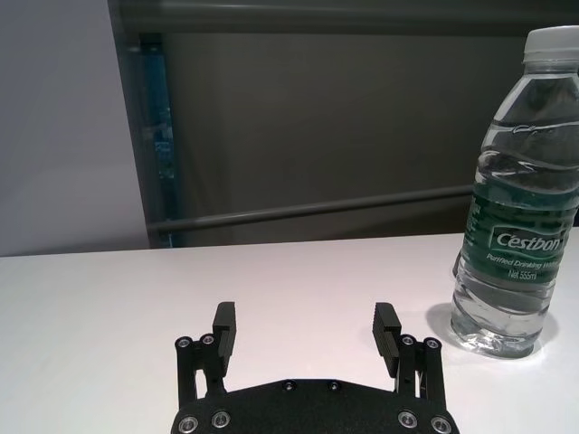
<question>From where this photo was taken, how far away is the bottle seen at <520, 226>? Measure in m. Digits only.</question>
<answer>0.231</answer>
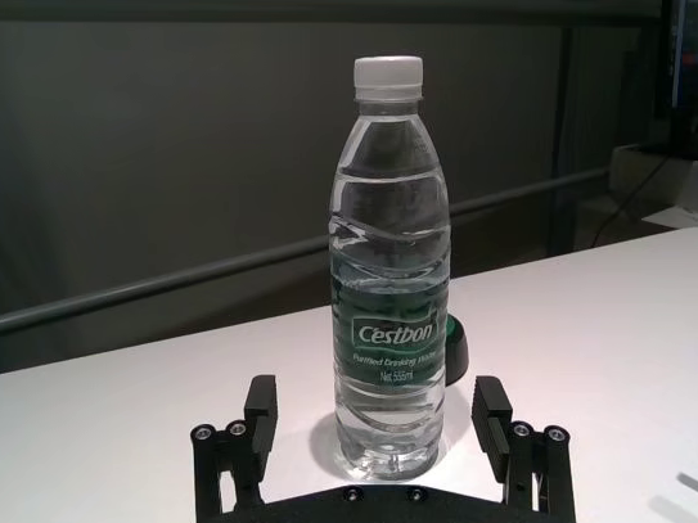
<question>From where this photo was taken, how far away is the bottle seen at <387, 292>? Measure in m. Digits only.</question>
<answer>0.247</answer>
